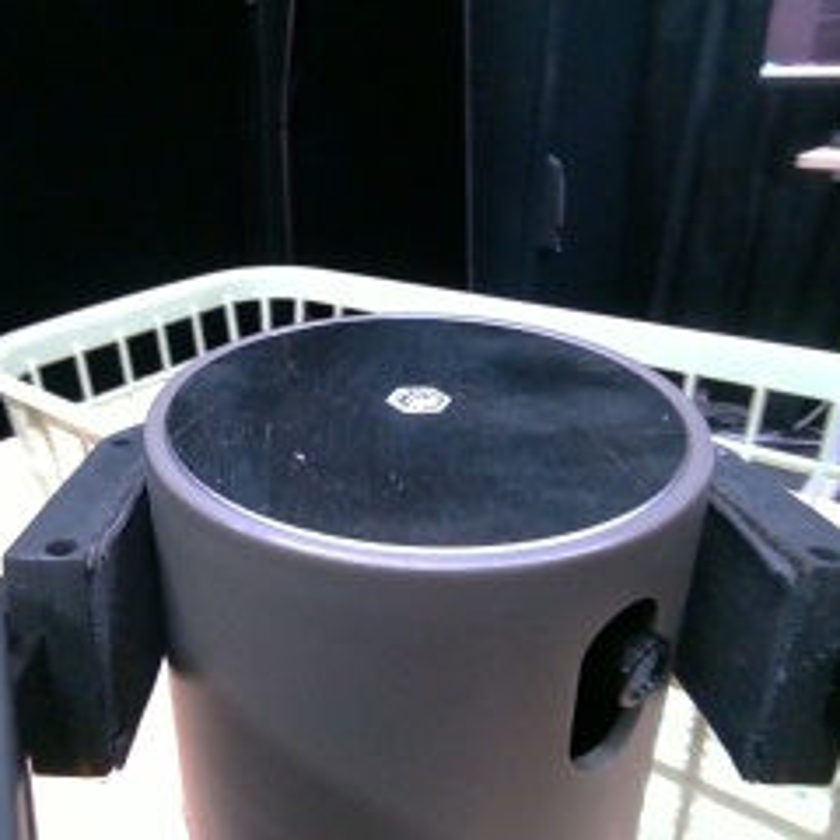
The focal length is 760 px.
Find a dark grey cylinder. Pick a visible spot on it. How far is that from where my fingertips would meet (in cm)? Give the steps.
Where the fingertips would meet: at (398, 464), depth ≈ 11.2 cm
Dark grey cylinder: at (428, 477), depth ≈ 7.5 cm
Forward = object depth - fingertip depth = 7.5 - 11.2 = -3.7 cm
Right of the fingertips ≈ 0.0 cm
Down from the fingertips ≈ -0.1 cm
Total distance = √(forward² + right² + down²) = √((-3.7)² + 0.0² + (-0.1)²) = 3.7 cm
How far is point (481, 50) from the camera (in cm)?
148.4
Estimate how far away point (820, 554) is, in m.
0.071
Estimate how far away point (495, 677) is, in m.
0.067
